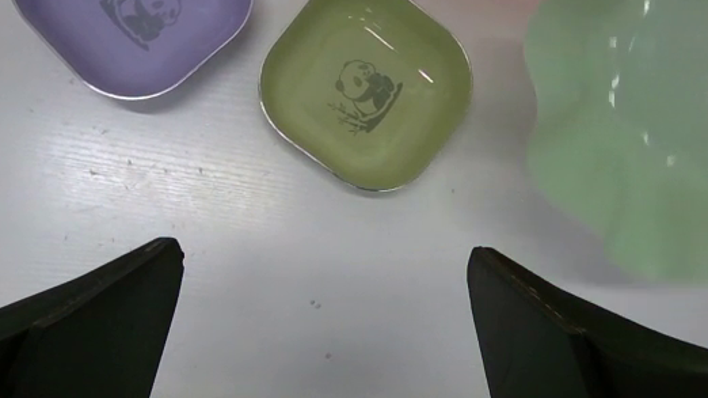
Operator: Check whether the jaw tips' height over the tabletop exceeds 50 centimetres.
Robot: Nope
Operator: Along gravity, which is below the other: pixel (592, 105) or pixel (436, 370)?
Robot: It's pixel (436, 370).
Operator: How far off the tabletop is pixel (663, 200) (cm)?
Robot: It's 14.6 centimetres up.
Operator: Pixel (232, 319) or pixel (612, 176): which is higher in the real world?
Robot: Pixel (612, 176) is higher.
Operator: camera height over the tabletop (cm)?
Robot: The camera is at 40.8 centimetres.
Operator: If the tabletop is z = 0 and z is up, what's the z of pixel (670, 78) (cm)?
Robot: It's 16.2 centimetres up.
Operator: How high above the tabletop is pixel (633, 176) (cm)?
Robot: It's 14.4 centimetres up.
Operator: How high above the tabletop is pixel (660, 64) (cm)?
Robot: It's 16.3 centimetres up.
